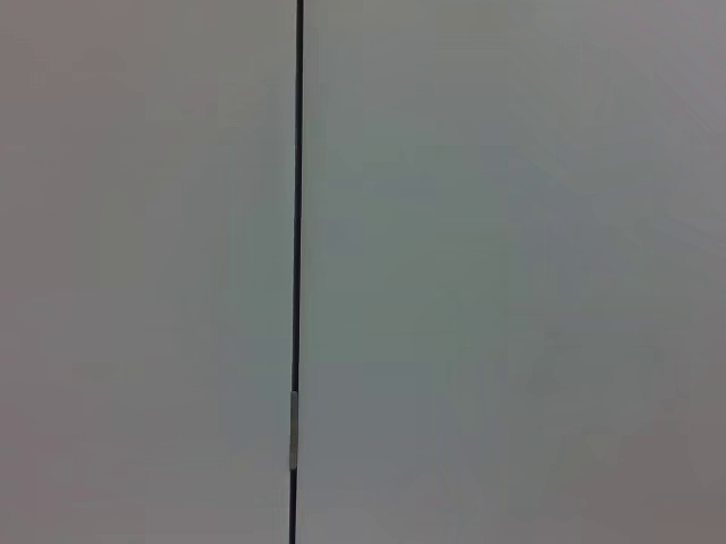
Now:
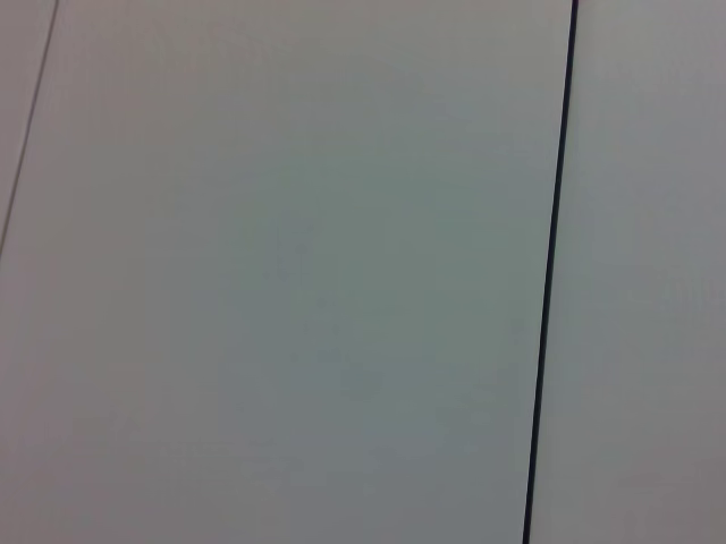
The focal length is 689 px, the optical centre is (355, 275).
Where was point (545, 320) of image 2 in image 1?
[297, 165]
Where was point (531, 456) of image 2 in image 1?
[294, 306]
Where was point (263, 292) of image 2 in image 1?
out of view
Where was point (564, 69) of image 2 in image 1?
out of view
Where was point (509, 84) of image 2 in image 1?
out of view
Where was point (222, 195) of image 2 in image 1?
out of view
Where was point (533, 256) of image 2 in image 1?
[279, 96]
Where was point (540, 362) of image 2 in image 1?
[296, 210]
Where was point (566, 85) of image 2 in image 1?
out of view
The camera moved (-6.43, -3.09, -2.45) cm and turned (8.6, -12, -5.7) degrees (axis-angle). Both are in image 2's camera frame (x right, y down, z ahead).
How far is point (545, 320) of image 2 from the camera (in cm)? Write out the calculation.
Same point in image 1: (297, 165)
Lens distortion: small
Without the rotation = (297, 165) rotated by (-8.6, 12, 5.7) degrees = (448, 271)
Shift in x = 448 − 545 = -97 px
Pixels from centre = 448 − 355 = 93 px
Depth = (focal length × move right − pixels from centre × move ahead) ÷ shift = (689 × (-6.43) − 93 × (-2.45)) ÷ (-97) = (-4430.27 − (-227.85)) ÷ (-97) = -4202.42 ÷ (-97) = 43.3 cm
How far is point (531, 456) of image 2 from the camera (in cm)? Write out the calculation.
Same point in image 1: (294, 306)
Lens distortion: small
Without the rotation = (294, 306) rotated by (-8.6, 12, 5.7) degrees = (431, 412)
Shift in x = 431 − 531 = -100 px
Pixels from centre = 431 − 355 = 76 px
Depth = (focal length × move right − pixels from centre × move ahead) ÷ shift = (689 × (-6.43) − 76 × (-2.45)) ÷ (-100) = (-4430.27 − (-186.2)) ÷ (-100) = -4244.07 ÷ (-100) = 42.4 cm
